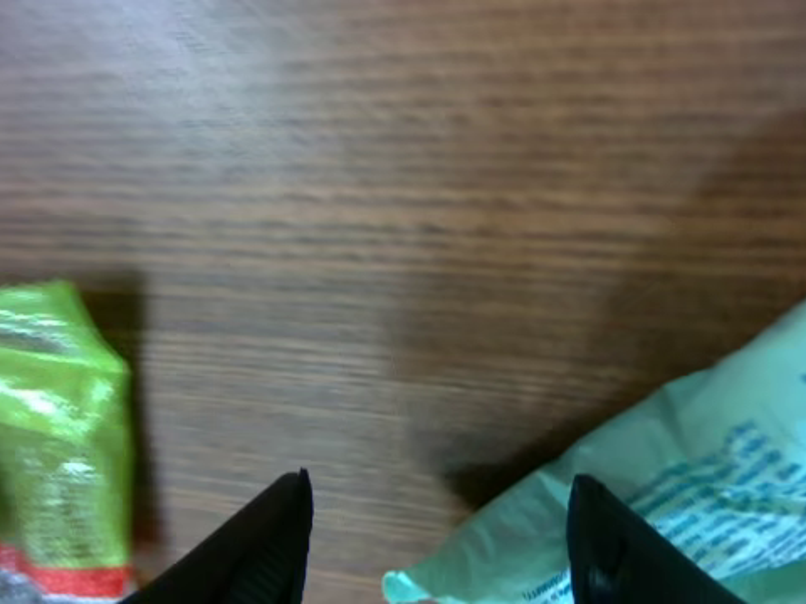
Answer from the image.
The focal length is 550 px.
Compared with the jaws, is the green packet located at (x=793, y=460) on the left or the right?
right
